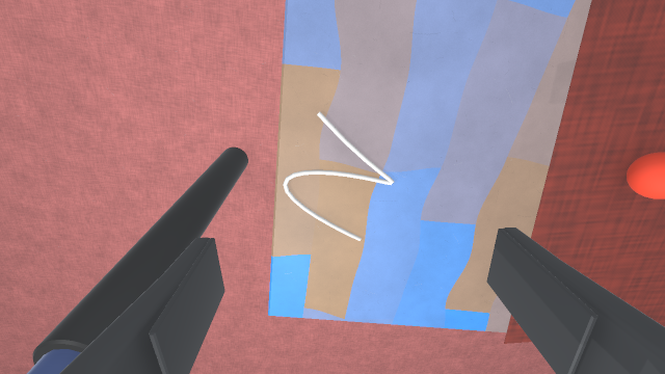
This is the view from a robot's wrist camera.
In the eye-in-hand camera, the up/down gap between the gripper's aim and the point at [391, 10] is 102 millimeters up.
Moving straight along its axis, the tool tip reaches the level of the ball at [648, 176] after 152 millimeters.
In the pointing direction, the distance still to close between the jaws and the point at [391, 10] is 176 millimeters.
